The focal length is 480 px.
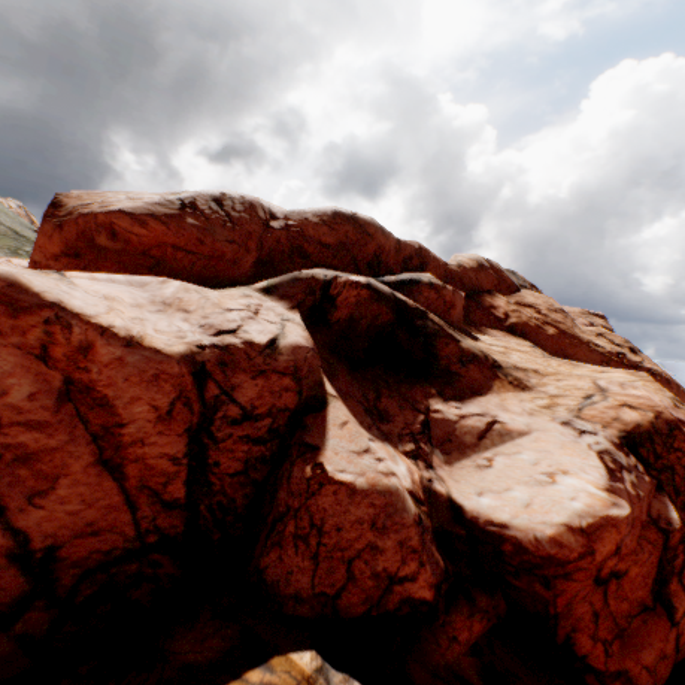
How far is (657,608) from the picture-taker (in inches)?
601

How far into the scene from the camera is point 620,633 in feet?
48.0

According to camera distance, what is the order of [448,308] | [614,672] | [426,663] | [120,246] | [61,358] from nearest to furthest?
[426,663] < [61,358] < [614,672] < [120,246] < [448,308]

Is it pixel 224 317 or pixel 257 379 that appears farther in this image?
pixel 224 317

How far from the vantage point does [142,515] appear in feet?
45.8

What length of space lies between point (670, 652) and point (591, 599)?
12.4 feet

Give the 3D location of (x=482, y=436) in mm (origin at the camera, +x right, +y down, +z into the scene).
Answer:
(5145, 3469, 17795)

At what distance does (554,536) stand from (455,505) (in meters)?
2.88

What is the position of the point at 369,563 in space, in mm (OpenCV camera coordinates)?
(713, 5972, 12883)

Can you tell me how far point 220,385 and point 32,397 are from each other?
5.21 metres

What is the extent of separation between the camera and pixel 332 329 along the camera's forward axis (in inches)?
815

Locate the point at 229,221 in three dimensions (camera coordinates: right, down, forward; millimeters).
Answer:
(-5935, -6296, 24729)

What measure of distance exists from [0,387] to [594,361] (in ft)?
107

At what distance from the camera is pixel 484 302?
31805mm

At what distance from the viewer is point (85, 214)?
22.8 m

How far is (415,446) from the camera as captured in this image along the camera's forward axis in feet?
53.8

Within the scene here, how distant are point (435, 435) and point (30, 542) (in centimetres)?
1305

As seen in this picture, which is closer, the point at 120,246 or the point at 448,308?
the point at 120,246

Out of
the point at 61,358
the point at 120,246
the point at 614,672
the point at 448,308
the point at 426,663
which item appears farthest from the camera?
the point at 448,308

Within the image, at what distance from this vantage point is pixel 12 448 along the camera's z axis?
40.6ft

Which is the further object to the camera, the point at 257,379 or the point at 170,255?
the point at 170,255

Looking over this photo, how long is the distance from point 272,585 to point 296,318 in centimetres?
1022

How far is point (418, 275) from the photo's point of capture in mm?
25614
